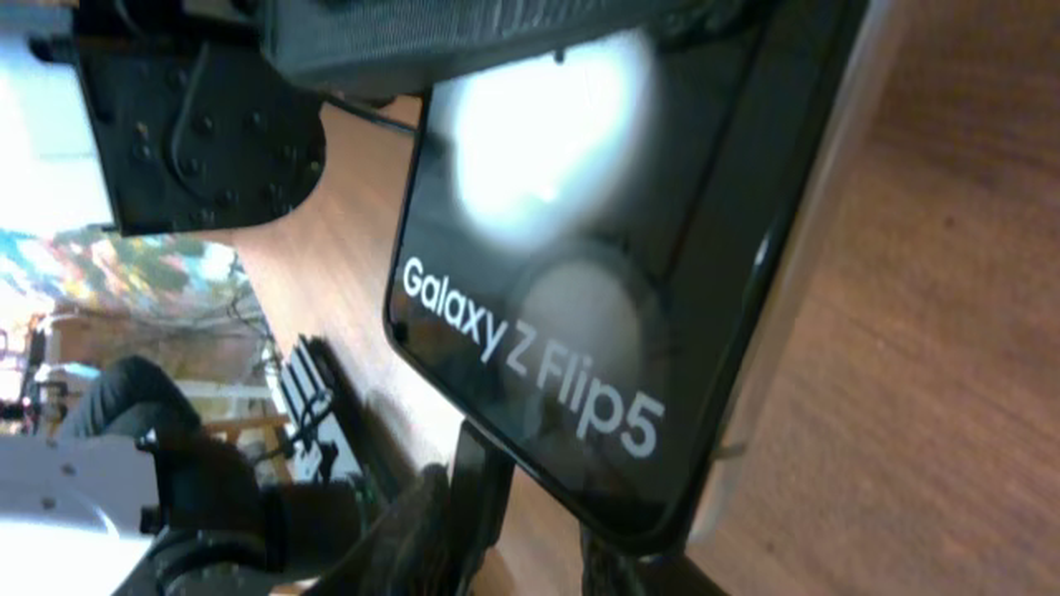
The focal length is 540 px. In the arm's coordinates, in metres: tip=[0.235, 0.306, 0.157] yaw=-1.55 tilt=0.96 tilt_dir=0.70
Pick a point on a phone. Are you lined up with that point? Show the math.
Phone: at (631, 159)
Going straight down, the gripper lands at: (524, 493)
Error right in the picture ≈ 0.039 m
Error up in the picture ≈ 0.041 m
Picture right, in the arm's axes = (cos(yaw), sin(yaw)) = (cos(-1.55), sin(-1.55)) = (0.021, -1.000)
Picture up, in the arm's axes = (-sin(yaw), cos(yaw)) = (1.000, 0.021)
Move = error right × picture right + error up × picture up = 0.039 × (0.021, -1.000) + 0.041 × (1.000, 0.021) = (0.042, -0.038) m
New position = tip + move = (0.235, 0.306) + (0.042, -0.038) = (0.277, 0.268) m
Distance to move = √(0.042² + (-0.038)²) = 0.057 m
Lined up (within 0.02 m)? 0.057 ≥ 0.02, so no
